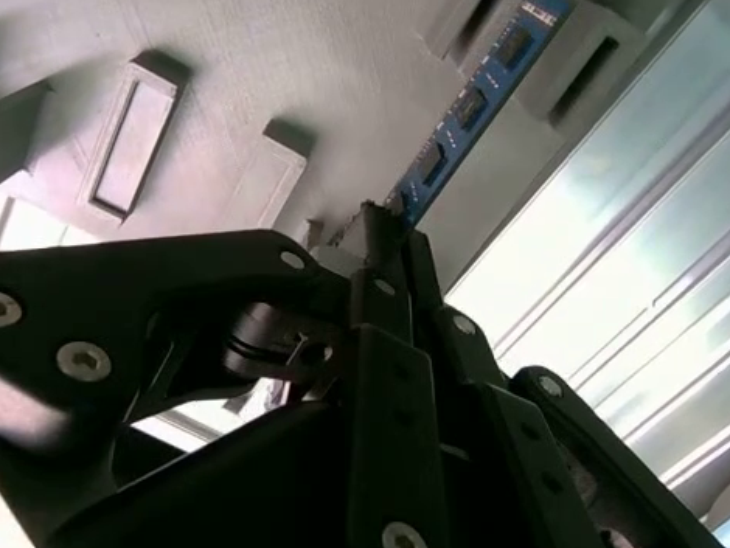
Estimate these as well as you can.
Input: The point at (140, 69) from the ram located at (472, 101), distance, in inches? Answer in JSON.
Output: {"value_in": 4}
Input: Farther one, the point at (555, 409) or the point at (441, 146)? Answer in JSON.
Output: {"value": "point at (441, 146)"}
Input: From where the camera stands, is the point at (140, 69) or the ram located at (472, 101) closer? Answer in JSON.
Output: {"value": "ram located at (472, 101)"}
